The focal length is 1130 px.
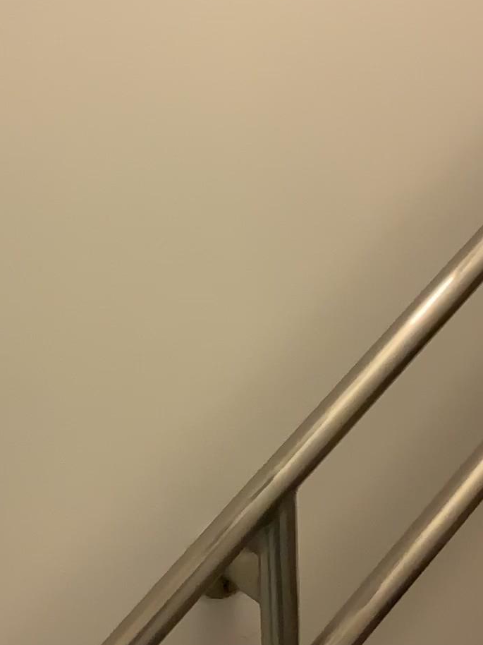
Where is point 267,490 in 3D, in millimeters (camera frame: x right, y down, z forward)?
(21, 138, 935)

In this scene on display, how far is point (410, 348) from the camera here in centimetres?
110

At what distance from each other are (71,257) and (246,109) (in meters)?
0.20

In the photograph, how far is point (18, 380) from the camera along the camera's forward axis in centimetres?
88

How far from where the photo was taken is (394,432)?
112cm

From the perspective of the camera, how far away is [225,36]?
3.00 ft

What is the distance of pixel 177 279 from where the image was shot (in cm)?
94

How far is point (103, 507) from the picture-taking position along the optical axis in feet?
3.13

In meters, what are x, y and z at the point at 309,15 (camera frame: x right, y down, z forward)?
(0.06, -0.26, 0.96)

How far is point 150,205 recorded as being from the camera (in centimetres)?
91

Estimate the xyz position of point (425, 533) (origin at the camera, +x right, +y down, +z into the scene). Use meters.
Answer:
(0.17, 0.19, 1.05)

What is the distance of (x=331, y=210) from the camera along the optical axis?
1016 mm

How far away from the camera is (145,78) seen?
0.88 m
